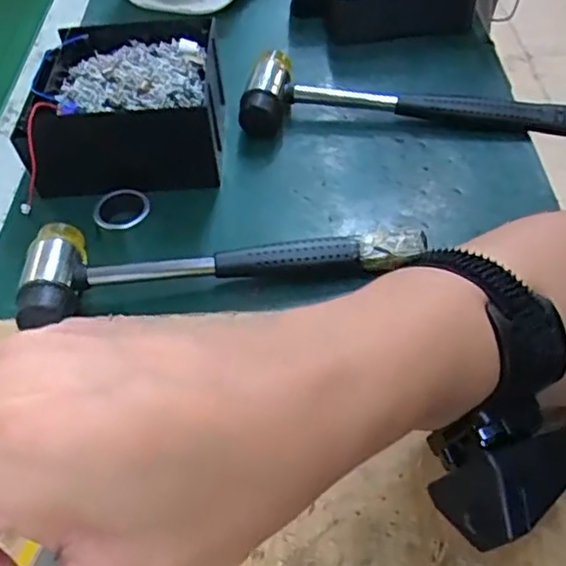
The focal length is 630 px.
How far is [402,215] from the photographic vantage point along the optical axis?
43.8 cm

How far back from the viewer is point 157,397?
0.493ft

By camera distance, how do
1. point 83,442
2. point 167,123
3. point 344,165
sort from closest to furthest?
point 83,442 → point 167,123 → point 344,165

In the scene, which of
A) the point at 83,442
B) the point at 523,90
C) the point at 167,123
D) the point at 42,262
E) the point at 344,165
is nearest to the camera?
the point at 83,442

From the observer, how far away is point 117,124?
433 millimetres

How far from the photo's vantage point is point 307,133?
1.667 ft

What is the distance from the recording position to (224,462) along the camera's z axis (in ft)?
0.51

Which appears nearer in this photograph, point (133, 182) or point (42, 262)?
point (42, 262)

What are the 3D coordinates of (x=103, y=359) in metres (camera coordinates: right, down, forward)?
(-0.044, 0.019, 0.152)

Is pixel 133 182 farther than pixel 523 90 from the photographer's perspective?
No

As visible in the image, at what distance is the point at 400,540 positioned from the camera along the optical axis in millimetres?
295

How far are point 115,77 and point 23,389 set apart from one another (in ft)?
1.20

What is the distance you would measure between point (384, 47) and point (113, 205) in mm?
298

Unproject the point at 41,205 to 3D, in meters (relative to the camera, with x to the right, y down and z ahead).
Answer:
(-0.181, -0.058, 0.471)

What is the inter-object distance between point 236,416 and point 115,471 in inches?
1.37

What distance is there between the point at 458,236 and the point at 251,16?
0.35 m

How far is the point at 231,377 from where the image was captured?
6.56 inches

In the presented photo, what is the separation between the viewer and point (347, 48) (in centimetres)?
58.0

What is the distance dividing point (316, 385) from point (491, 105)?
0.38 meters

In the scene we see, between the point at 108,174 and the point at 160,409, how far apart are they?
348mm

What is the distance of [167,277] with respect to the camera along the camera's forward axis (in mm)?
396

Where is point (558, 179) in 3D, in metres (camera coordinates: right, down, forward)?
(0.649, -0.244, 1.473)
